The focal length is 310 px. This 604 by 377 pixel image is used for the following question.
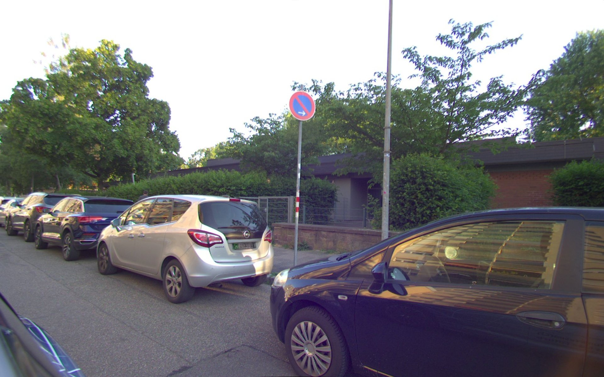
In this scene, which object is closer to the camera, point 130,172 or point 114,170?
point 130,172

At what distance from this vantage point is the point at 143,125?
21726 mm

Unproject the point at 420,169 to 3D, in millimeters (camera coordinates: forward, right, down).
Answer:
(7501, 2934, -428)

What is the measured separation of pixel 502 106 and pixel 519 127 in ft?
6.09

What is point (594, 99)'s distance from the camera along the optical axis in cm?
3448

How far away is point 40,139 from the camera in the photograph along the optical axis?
19.7 m

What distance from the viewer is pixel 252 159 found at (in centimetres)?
1585

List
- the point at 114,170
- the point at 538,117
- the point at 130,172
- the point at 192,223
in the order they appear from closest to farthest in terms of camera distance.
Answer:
the point at 192,223, the point at 130,172, the point at 114,170, the point at 538,117

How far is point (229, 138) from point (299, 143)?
341cm

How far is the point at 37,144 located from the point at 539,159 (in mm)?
27788

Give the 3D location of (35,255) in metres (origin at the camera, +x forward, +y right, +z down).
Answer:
(8.23, -6.88, 1.73)

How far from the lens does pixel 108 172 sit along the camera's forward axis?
23.8m

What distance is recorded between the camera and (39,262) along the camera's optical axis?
7268 mm

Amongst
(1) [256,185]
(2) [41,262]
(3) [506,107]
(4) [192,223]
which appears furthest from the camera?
(1) [256,185]

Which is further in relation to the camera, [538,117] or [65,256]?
[538,117]

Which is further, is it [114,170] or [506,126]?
[114,170]

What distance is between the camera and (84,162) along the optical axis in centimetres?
2148

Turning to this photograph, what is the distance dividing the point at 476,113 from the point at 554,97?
7.34 feet

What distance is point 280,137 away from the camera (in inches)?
628

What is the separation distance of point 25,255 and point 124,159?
48.5 feet

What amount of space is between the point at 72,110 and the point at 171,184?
38.6 feet

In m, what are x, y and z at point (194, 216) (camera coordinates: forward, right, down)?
(4.55, -1.49, 0.41)

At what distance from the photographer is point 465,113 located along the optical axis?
32.7ft
